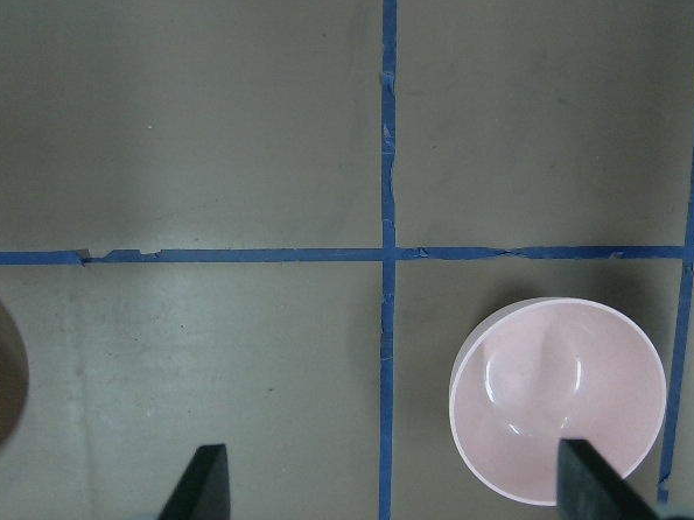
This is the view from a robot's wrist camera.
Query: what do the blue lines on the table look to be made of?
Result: blue adhesive tape
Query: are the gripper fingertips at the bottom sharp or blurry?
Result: blurry
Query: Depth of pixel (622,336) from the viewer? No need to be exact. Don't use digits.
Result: Thirty-eight centimetres.
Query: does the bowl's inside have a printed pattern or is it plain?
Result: plain, no print
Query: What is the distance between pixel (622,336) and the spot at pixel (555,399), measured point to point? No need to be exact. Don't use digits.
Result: Eight centimetres.
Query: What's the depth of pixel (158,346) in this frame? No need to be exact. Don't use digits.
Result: Forty-two centimetres.
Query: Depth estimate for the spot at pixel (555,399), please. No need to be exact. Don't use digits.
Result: Forty-three centimetres.
